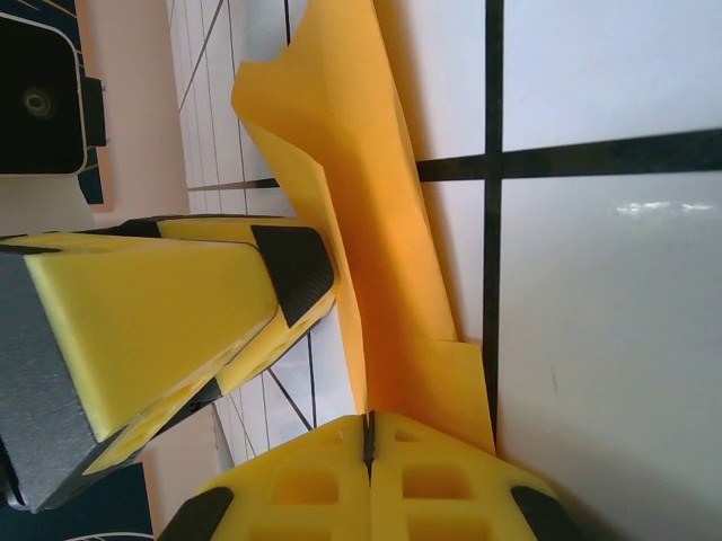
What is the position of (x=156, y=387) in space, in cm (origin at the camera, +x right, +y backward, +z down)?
(-3.7, -7.9, 2.0)

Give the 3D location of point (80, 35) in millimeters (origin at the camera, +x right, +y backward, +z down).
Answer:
(-364, -573, -312)

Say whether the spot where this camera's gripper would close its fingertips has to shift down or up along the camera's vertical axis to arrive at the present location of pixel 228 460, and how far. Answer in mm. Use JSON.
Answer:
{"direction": "down", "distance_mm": 199}

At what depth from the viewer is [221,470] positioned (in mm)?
660

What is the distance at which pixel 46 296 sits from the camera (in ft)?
0.248

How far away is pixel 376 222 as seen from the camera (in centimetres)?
9.8

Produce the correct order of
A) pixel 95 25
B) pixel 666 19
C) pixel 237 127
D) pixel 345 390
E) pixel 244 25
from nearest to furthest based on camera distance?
pixel 666 19 < pixel 345 390 < pixel 244 25 < pixel 237 127 < pixel 95 25

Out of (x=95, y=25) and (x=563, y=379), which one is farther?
(x=95, y=25)

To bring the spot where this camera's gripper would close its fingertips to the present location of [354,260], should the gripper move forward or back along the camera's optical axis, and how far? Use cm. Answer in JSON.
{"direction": "forward", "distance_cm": 1.9}

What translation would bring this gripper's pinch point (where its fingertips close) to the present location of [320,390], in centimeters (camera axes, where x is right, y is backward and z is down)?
(-1.7, -7.1, 0.8)

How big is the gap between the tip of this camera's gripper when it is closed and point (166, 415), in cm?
4.6

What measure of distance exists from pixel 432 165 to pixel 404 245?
0.054 ft

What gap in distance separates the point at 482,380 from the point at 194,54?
15.40 inches

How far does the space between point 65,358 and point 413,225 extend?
2.62 inches

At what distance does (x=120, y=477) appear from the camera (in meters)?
0.669

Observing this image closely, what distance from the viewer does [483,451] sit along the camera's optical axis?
0.258 ft

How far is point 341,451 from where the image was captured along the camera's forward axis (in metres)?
0.074

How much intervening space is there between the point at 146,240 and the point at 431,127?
2.44 inches

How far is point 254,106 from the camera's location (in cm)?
15.0

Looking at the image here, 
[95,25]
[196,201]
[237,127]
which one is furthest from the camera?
[95,25]

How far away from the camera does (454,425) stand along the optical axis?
0.279 feet

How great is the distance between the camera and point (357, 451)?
73mm

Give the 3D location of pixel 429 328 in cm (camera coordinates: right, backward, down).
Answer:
(1.3, -8.7, 1.0)

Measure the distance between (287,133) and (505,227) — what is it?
0.288 feet

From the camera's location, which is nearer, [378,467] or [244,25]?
[378,467]

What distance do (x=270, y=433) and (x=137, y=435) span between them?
0.184m

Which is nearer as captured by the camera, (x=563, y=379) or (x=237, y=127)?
(x=563, y=379)
